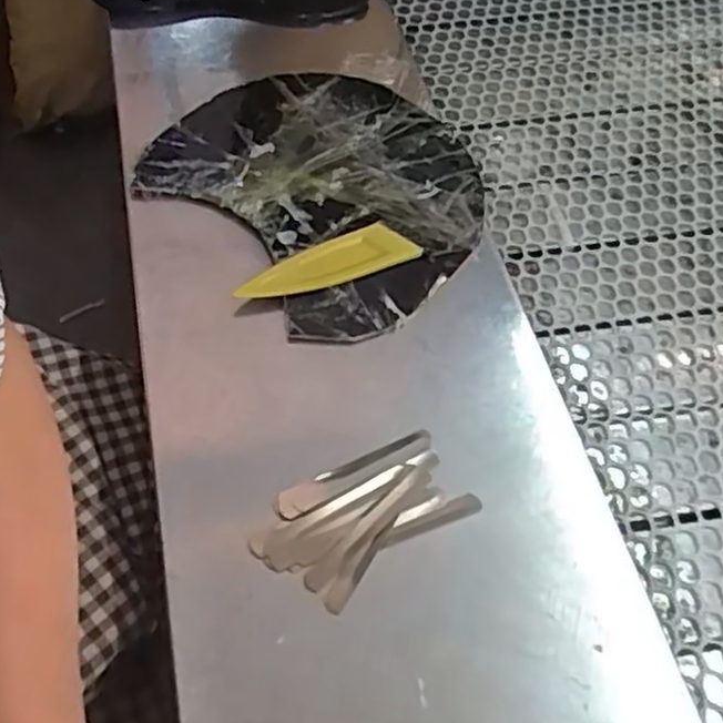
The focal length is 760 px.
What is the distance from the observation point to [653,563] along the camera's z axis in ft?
1.547

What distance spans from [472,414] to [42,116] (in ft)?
4.555

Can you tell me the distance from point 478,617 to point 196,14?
51.4cm

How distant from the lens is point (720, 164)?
62.8 centimetres

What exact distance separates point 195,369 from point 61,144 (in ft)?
4.160

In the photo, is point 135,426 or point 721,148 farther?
point 721,148

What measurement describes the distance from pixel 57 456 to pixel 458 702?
0.225 meters

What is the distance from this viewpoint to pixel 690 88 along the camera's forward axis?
669 mm

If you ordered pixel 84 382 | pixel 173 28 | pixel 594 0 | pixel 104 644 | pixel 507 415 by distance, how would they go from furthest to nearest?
pixel 594 0, pixel 173 28, pixel 84 382, pixel 507 415, pixel 104 644

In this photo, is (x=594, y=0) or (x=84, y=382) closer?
(x=84, y=382)

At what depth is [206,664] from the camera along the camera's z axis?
388mm

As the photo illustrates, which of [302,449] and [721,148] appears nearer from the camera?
[302,449]

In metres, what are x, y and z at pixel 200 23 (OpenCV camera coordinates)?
(-0.138, -0.289, 0.610)

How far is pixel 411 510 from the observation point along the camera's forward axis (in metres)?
0.434

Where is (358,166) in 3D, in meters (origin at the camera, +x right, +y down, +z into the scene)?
(-0.003, -0.143, 0.545)

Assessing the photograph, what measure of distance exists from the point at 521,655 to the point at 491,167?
35.8 centimetres

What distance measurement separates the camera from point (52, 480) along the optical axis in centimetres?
33.2

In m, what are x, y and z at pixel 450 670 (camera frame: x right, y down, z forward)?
(0.041, 0.150, 0.403)

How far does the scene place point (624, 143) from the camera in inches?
24.71

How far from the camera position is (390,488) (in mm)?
437

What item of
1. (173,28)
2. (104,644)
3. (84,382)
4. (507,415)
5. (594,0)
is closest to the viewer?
(104,644)

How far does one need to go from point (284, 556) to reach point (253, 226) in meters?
0.219

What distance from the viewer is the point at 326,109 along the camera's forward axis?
56.9cm
